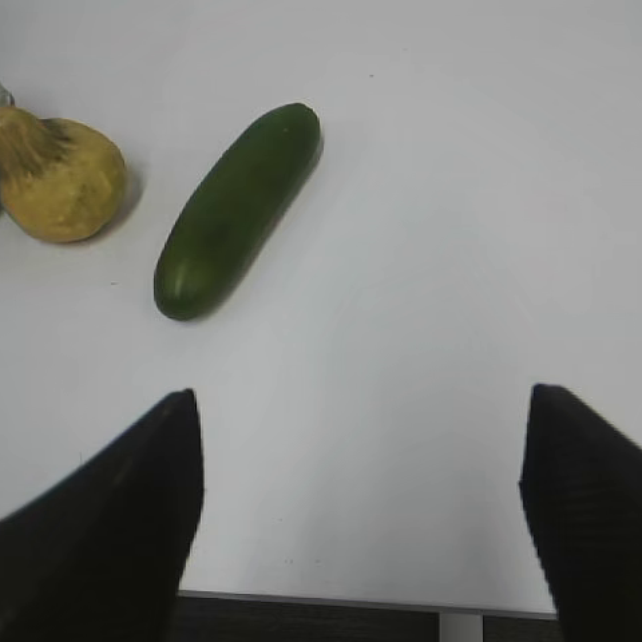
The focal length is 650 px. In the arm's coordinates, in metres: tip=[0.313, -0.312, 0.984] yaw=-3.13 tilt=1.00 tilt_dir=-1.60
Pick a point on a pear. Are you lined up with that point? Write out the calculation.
Pear: pixel (60, 179)
Going straight down, the gripper lands at: (328, 609)
Gap right in the image ≈ -0.157 m
Gap up in the image ≈ 0.219 m
Image right, in the arm's axes = (cos(yaw), sin(yaw)) = (cos(-3.13), sin(-3.13)) = (-1.000, -0.012)
Image up, in the arm's axes = (-sin(yaw), cos(yaw)) = (0.012, -1.000)
Move = gap right × image right + gap up × image up = -0.157 × (-1.000, -0.012) + 0.219 × (0.012, -1.000) = (0.160, -0.217) m
Target = tip + move = (0.313, -0.312) + (0.160, -0.217) = (0.473, -0.529) m
Length of the move = √(0.160² + (-0.217)²) = 0.270 m
Lined up (within 0.02 m)? 0.270 ≥ 0.02, so no
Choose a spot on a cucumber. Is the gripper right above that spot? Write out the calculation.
Cucumber: pixel (236, 209)
Going straight down, the gripper lands at: (328, 609)
Gap right in the image ≈ -0.060 m
Gap up in the image ≈ 0.213 m
Image right, in the arm's axes = (cos(yaw), sin(yaw)) = (cos(-3.13), sin(-3.13)) = (-1.000, -0.012)
Image up, in the arm's axes = (-sin(yaw), cos(yaw)) = (0.012, -1.000)
Move = gap right × image right + gap up × image up = -0.060 × (-1.000, -0.012) + 0.213 × (0.012, -1.000) = (0.063, -0.212) m
Target = tip + move = (0.313, -0.312) + (0.063, -0.212) = (0.376, -0.524) m
Length of the move = √(0.063² + (-0.212)²) = 0.221 m
Lined up (within 0.02 m)? 0.221 ≥ 0.02, so no
